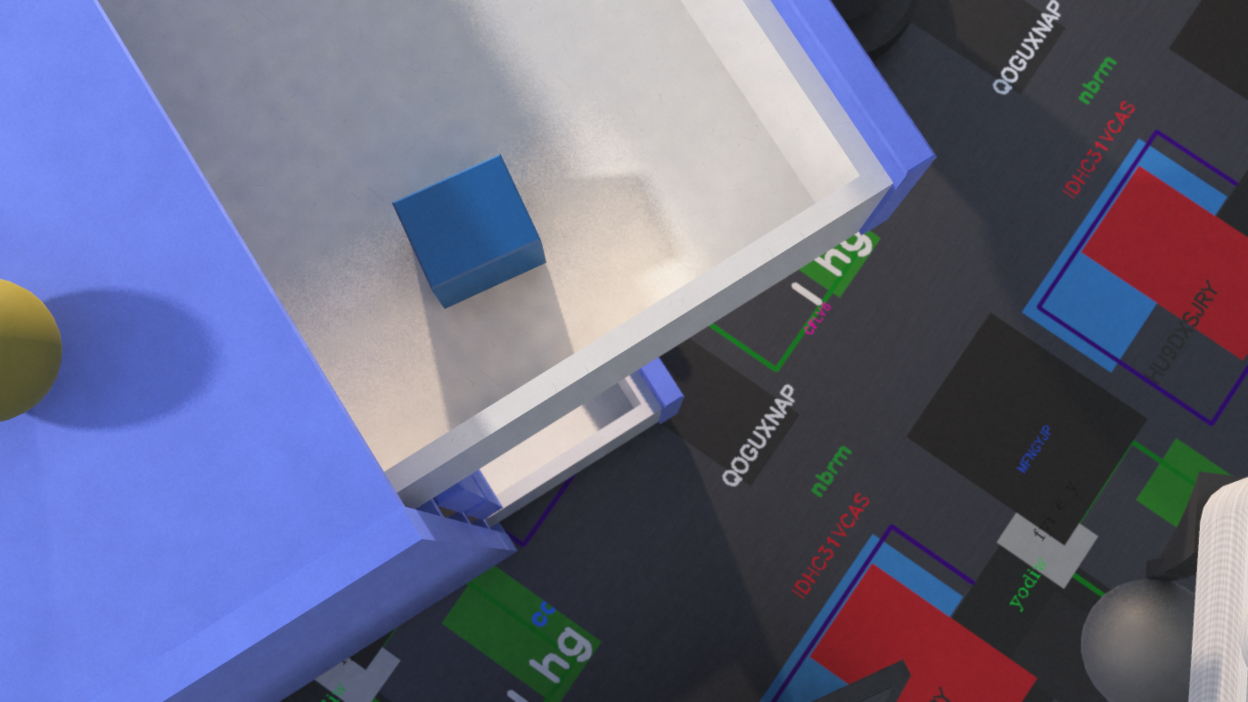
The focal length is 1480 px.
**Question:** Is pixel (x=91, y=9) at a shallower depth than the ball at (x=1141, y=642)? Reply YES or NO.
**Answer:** YES

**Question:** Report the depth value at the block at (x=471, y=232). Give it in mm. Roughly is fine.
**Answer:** 522

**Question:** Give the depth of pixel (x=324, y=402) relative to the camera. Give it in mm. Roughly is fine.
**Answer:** 452

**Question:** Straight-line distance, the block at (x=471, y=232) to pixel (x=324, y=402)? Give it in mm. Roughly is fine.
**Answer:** 98

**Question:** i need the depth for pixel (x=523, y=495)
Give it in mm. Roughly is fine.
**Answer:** 793

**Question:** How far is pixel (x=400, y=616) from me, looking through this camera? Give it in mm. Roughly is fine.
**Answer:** 777

